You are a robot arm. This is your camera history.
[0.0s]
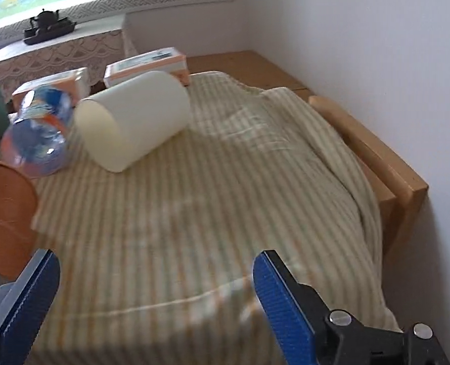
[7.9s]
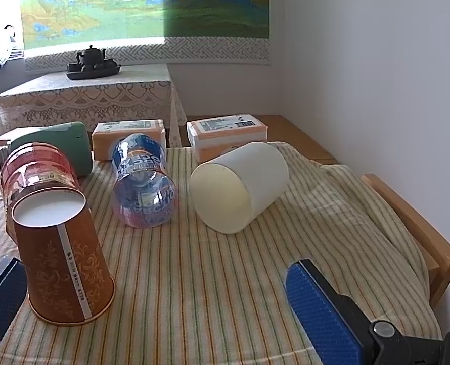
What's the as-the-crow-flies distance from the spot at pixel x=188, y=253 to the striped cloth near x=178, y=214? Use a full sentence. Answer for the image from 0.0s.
The actual distance between the spot at pixel x=188, y=253 and the striped cloth near x=178, y=214 is close to 0.033 m.
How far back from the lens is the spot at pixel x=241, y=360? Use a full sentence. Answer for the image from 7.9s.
Along the camera's viewing axis, the spot at pixel x=241, y=360 is 0.185 m out.
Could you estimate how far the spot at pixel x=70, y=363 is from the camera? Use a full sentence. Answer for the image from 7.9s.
Relative to the camera, the spot at pixel x=70, y=363 sits at a depth of 0.162 m.
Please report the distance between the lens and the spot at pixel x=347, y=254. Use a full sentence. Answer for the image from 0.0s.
The distance between the camera and the spot at pixel x=347, y=254 comes out to 0.187 m.
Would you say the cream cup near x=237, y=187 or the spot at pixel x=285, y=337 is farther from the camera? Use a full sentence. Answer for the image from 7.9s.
Of the cream cup near x=237, y=187 and the spot at pixel x=285, y=337, the camera is farther from the cream cup near x=237, y=187.
